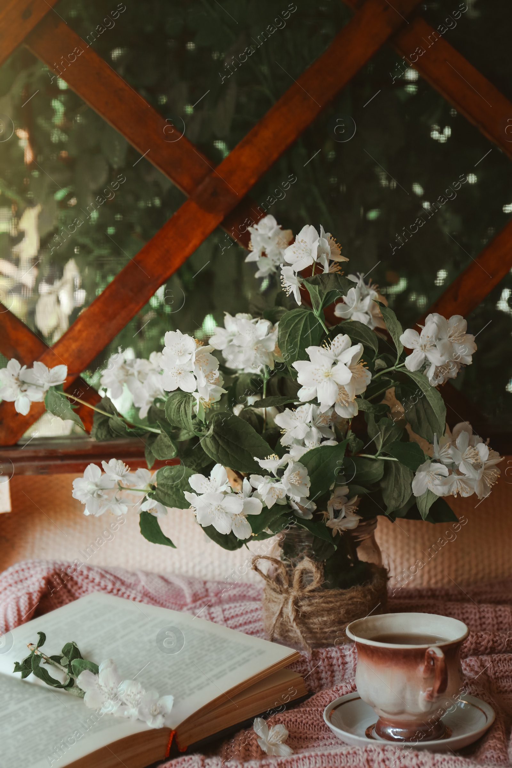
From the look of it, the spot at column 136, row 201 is 122.1 cm from the camera.
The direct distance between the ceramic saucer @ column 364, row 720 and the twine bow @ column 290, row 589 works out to 15.9 cm.
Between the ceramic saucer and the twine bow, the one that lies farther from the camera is the twine bow.
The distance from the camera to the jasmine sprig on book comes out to 77.6 cm.
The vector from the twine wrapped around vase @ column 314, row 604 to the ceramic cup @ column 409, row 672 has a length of 19.6 cm.
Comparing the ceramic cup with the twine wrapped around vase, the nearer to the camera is the ceramic cup.
